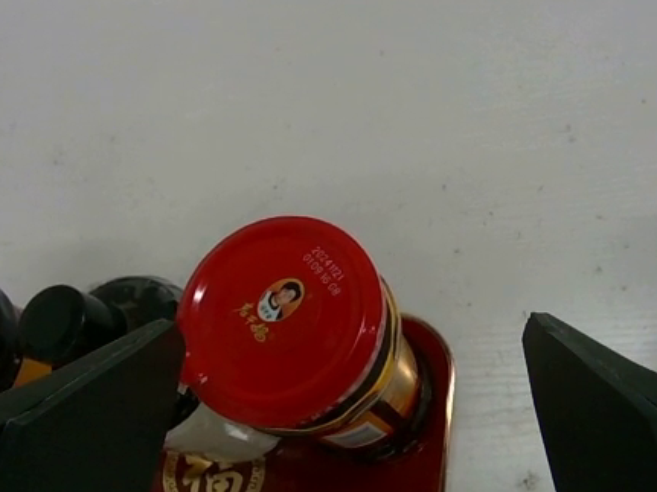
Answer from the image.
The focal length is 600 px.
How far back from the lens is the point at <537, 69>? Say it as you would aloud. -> thirty-five centimetres
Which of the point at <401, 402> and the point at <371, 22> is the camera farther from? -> the point at <371, 22>
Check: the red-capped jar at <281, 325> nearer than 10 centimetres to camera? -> no
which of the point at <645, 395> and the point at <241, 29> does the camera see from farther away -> the point at <241, 29>
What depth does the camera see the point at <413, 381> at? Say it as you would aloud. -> twenty-four centimetres
